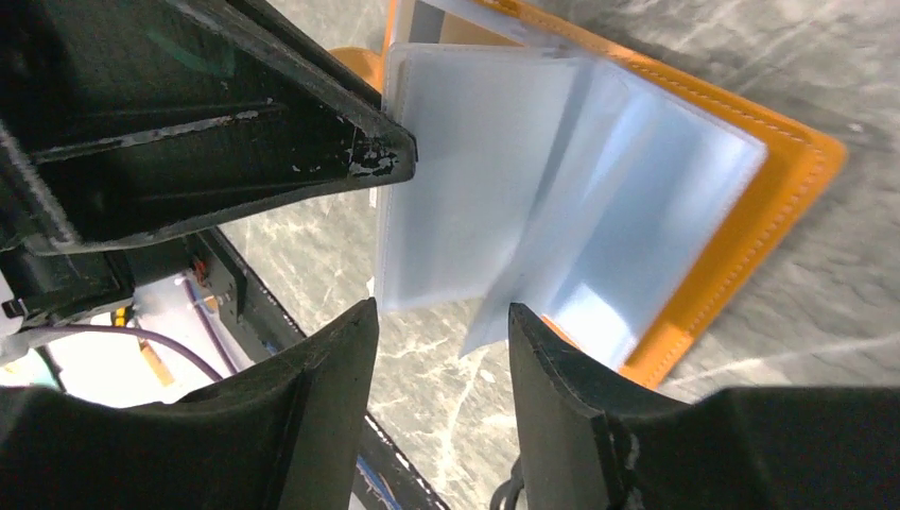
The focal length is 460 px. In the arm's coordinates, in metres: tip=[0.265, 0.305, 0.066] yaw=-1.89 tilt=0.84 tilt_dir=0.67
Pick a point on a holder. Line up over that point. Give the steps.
Holder: at (780, 170)
Where the gripper would land: (516, 267)
Error right in the picture ≈ 0.073 m
Error up in the picture ≈ 0.050 m
Picture right, in the arm's axes = (cos(yaw), sin(yaw)) = (cos(-1.89), sin(-1.89)) = (-0.314, -0.949)
Picture up, in the arm's axes = (-sin(yaw), cos(yaw)) = (0.949, -0.314)
Move = error right · picture right + error up · picture up = 0.073 · (-0.314, -0.949) + 0.050 · (0.949, -0.314) = (0.025, -0.085) m
Target = tip + move = (0.265, 0.305) + (0.025, -0.085) = (0.290, 0.220) m
Distance to move = √(0.025² + (-0.085)²) = 0.089 m
Lined up to begin with (within 0.02 m)? 0.089 ≥ 0.02, so no
